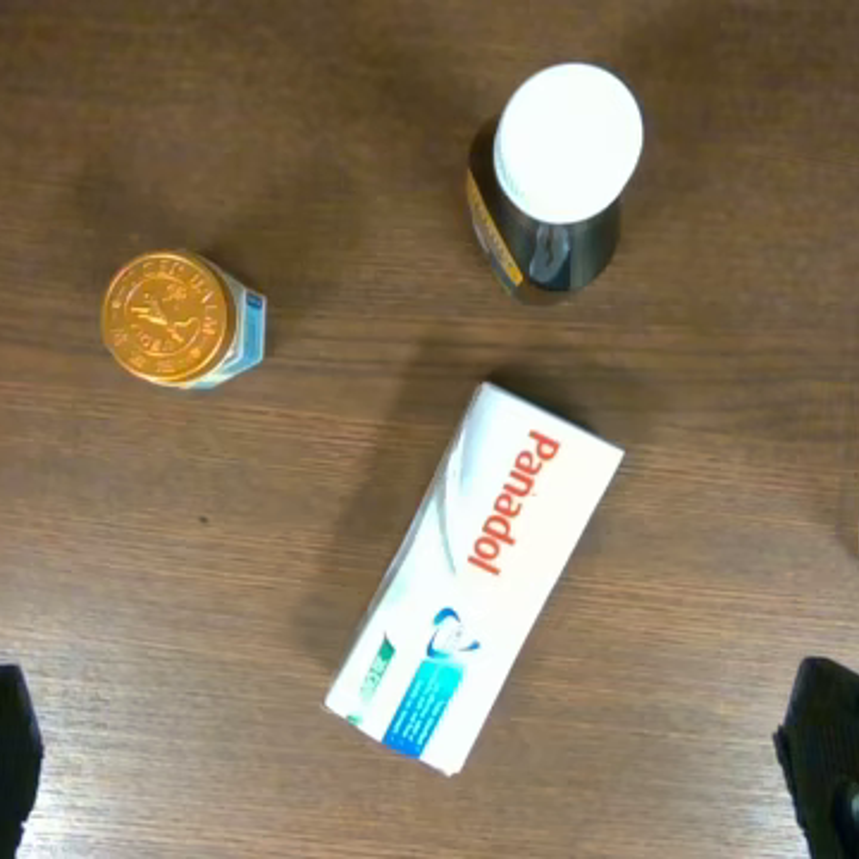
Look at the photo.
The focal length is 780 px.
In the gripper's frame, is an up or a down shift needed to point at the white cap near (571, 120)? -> up
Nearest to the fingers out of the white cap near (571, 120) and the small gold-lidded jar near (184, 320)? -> white cap
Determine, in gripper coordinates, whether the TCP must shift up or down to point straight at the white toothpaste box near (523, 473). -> down
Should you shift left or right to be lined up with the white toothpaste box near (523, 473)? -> right
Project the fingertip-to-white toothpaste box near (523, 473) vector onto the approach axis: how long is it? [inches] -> 5.7
